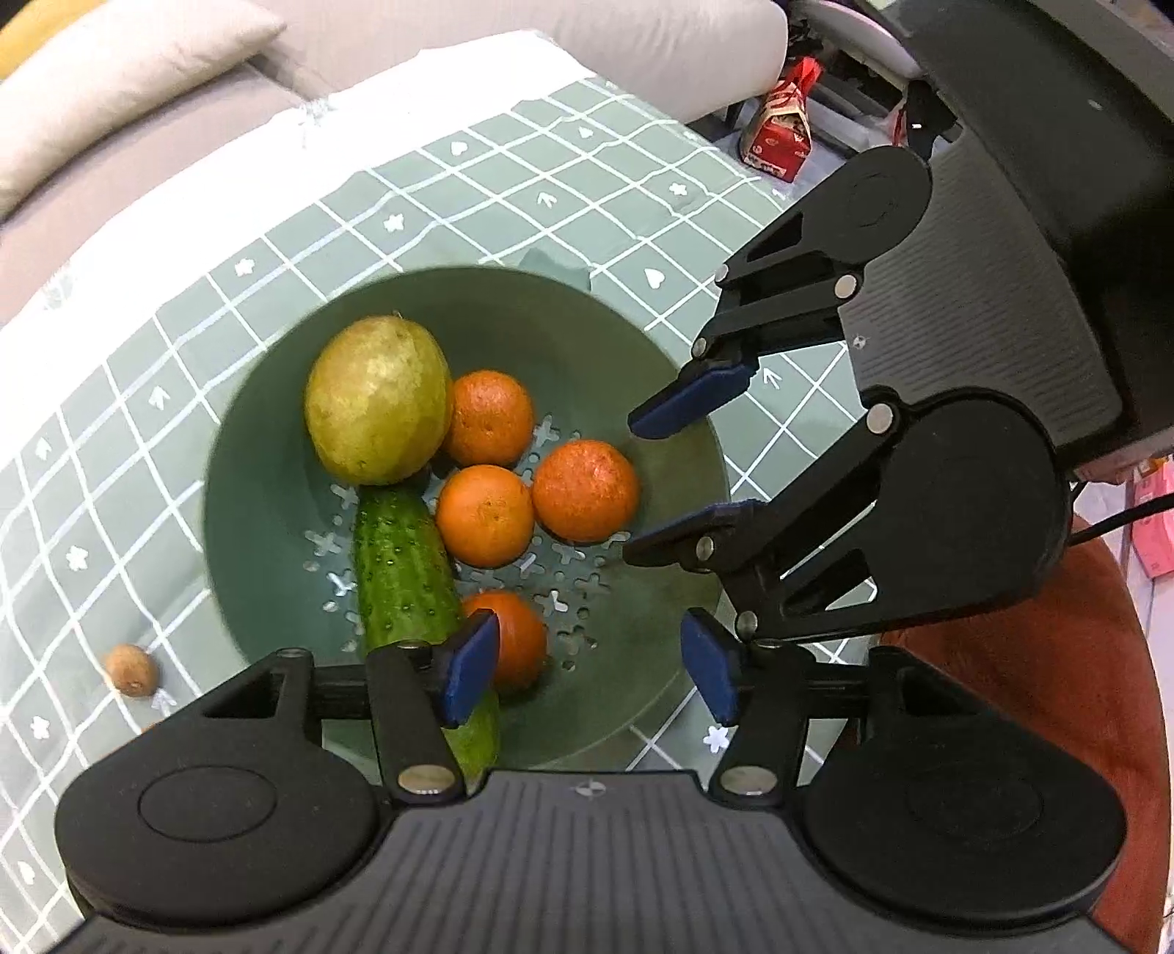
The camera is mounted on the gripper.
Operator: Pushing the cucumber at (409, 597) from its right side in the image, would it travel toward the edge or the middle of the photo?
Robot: The edge
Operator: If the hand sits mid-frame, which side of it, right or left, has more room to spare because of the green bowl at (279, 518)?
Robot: Right
